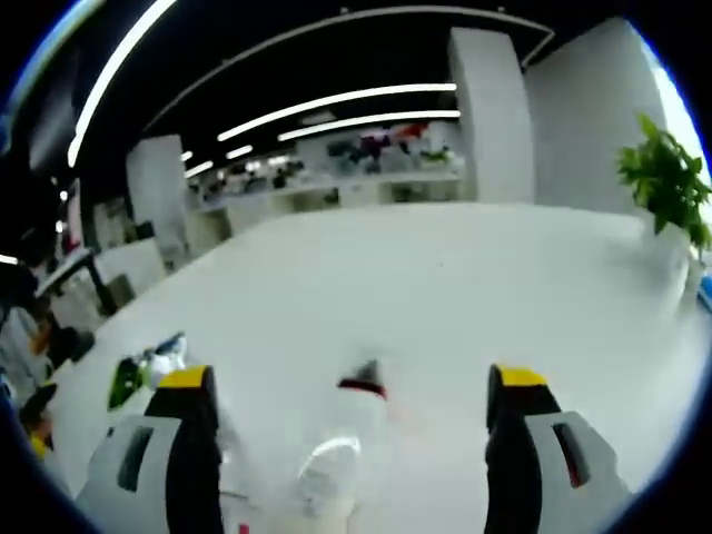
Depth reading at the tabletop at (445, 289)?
325 mm

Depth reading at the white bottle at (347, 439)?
149 mm

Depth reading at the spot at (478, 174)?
2108 mm

